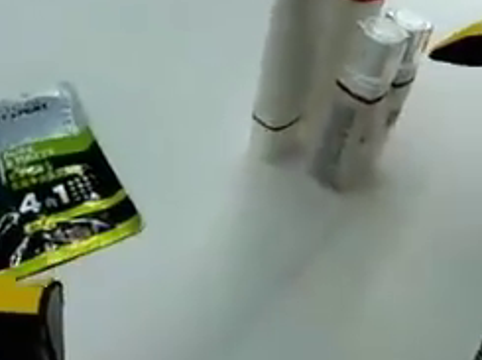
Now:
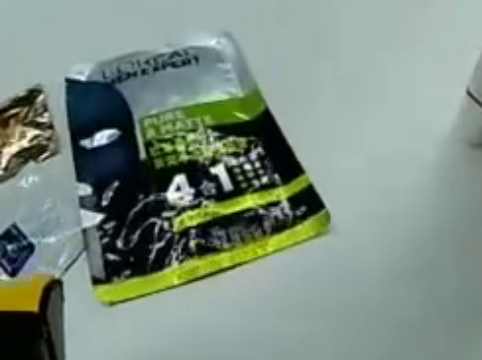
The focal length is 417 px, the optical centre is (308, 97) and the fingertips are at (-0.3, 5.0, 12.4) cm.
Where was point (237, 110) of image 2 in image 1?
[73, 143]
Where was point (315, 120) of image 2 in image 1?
[140, 150]
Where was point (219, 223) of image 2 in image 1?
[59, 227]
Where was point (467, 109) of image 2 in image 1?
[256, 130]
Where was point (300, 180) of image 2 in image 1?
[119, 193]
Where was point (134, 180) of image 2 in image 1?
out of view
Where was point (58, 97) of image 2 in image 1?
out of view
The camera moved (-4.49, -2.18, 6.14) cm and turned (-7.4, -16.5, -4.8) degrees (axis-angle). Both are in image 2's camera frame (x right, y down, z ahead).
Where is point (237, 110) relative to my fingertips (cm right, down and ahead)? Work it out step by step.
In image 1: (73, 143)
Lens distortion: too large to triangulate
Depth ≈ 24.0 cm
Right of the camera = (x - centre x) * depth / focal length = (237 - 308) * 24.0 / 417 = -4.1 cm
Down from the camera = (y - centre y) * depth / focal length = (110 - 97) * 24.0 / 417 = 0.7 cm
Offset = (right, down, depth) - fingertips = (-4.1, 0.7, 24.0) - (-0.3, 5.0, 12.4) = (-3.8, -4.3, 11.6) cm
Would closing now pinch that exact spot? no
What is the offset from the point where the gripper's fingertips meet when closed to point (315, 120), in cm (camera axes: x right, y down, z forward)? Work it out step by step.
In image 1: (140, 150)
Lens distortion: too large to triangulate
Depth ≈ 24.3 cm
Right of the camera = (x - centre x) * depth / focal length = (315 - 308) * 24.3 / 417 = 0.4 cm
Down from the camera = (y - centre y) * depth / focal length = (120 - 97) * 24.3 / 417 = 1.3 cm
Offset = (right, down, depth) - fingertips = (0.4, 1.3, 24.3) - (-0.3, 5.0, 12.4) = (0.7, -3.7, 11.9) cm
Would closing now pinch that exact spot? no
